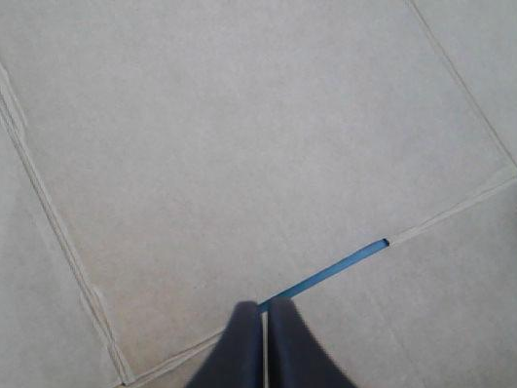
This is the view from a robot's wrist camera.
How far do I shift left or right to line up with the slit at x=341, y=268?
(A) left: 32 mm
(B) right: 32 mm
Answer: B
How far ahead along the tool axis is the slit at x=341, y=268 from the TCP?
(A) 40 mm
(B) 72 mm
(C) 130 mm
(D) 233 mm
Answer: B
